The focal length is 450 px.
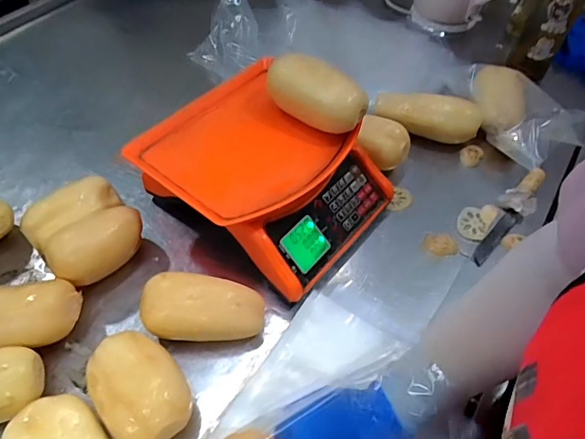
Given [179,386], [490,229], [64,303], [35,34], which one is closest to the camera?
[179,386]

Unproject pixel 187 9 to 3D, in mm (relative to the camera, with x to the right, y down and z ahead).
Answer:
(-225, -450, 970)

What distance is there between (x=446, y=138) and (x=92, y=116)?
0.604 metres

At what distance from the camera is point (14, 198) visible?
0.676 meters

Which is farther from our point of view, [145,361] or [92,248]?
[92,248]

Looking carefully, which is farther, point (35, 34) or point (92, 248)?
point (35, 34)

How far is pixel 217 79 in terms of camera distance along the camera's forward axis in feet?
2.890

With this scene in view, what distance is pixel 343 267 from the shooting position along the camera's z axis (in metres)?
0.611

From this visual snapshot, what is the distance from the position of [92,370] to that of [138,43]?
0.825 m

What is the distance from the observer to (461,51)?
1.039 m

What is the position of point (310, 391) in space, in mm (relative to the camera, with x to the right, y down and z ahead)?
(19, 181, 470)

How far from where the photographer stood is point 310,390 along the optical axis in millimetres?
471

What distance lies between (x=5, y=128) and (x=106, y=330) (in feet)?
1.512

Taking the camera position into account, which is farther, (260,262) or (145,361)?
(260,262)

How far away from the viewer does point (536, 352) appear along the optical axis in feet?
0.949

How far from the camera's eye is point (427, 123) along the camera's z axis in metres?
0.740

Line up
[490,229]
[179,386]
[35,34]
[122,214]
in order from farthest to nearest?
[35,34], [490,229], [122,214], [179,386]

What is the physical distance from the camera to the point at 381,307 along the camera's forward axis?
0.574 m

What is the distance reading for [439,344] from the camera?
18.11 inches

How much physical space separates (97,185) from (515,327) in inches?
21.50

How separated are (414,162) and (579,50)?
1.703 feet

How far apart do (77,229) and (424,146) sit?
1.782ft

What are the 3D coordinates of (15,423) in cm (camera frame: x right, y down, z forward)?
(-27.1, 20.0, 43.4)
